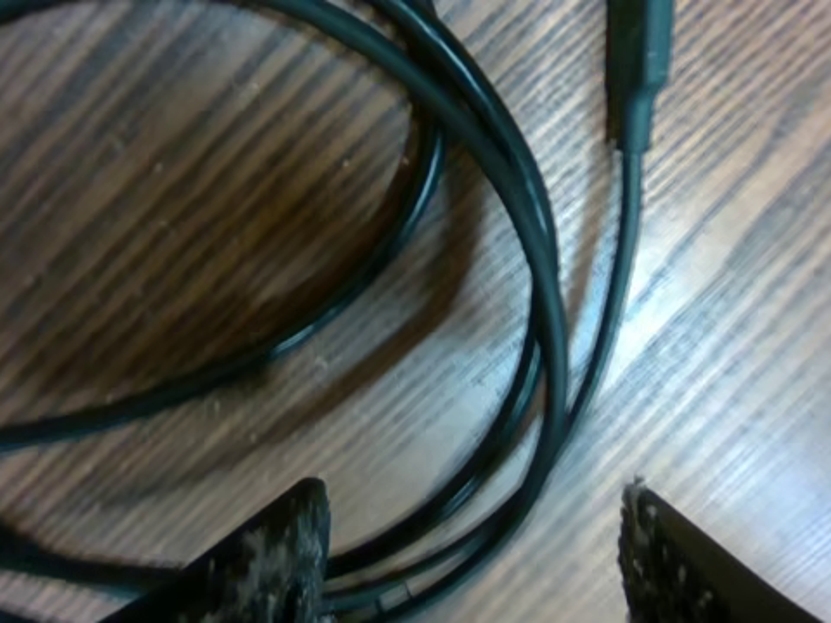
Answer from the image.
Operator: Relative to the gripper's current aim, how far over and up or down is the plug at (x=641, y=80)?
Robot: 2.8 cm to the right and 6.6 cm up
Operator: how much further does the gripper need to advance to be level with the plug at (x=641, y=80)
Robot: About 3.1 cm
